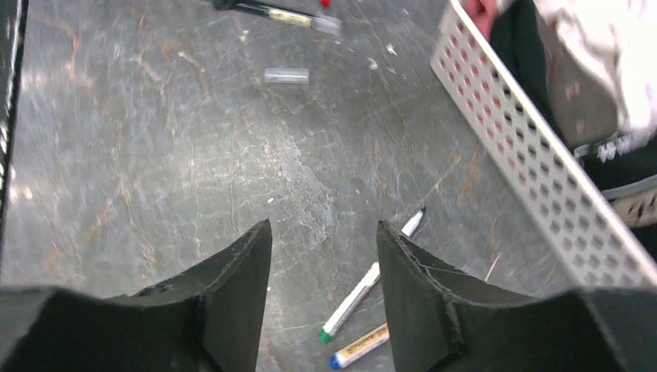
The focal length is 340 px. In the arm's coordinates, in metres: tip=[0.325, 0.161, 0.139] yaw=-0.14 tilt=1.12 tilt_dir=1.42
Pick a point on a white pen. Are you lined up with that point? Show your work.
White pen: at (368, 280)
Spot straight below the gripper: (321, 243)
Offset right in the picture ≈ 0.036 m
Offset up in the picture ≈ -0.029 m
Picture right, in the arm's axes = (cos(yaw), sin(yaw)) = (cos(-0.14), sin(-0.14)) = (0.990, -0.140)
Picture up, in the arm's axes = (-sin(yaw), cos(yaw)) = (0.140, 0.990)
Move = offset right · picture right + offset up · picture up = 0.036 · (0.990, -0.140) + (-0.029) · (0.140, 0.990) = (0.032, -0.034) m
Target = tip + move = (0.325, 0.161) + (0.032, -0.034) = (0.357, 0.127) m
Distance to move = √(0.032² + (-0.034)²) = 0.047 m
Lined up (within 0.02 m)? 0.047 ≥ 0.02, so no
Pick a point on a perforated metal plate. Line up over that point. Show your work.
Perforated metal plate: at (605, 259)
Spot straight below the gripper: (321, 243)
Offset right in the picture ≈ 0.192 m
Offset up in the picture ≈ -0.014 m
Picture right, in the arm's axes = (cos(yaw), sin(yaw)) = (cos(-0.14), sin(-0.14)) = (0.990, -0.140)
Picture up, in the arm's axes = (-sin(yaw), cos(yaw)) = (0.140, 0.990)
Move = offset right · picture right + offset up · picture up = 0.192 · (0.990, -0.140) + (-0.014) · (0.140, 0.990) = (0.188, -0.041) m
Target = tip + move = (0.325, 0.161) + (0.188, -0.041) = (0.513, 0.120) m
Distance to move = √(0.188² + (-0.041)²) = 0.192 m
Already lined up (within 0.02 m)? 0.192 ≥ 0.02, so no
